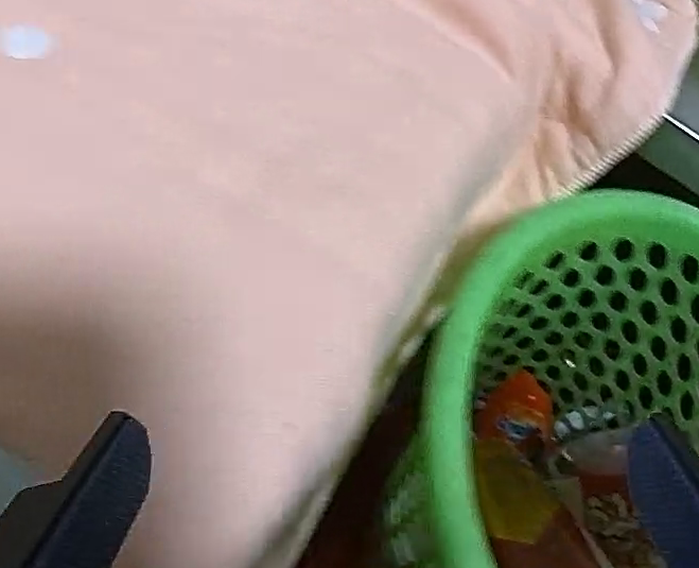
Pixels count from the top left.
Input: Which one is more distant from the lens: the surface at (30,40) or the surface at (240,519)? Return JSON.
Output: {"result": "surface at (30,40)"}
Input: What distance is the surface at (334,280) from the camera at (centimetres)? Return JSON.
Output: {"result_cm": 18.0}
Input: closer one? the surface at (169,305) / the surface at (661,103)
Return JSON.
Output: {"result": "surface at (169,305)"}
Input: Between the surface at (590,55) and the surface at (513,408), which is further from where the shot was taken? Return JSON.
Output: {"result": "surface at (513,408)"}
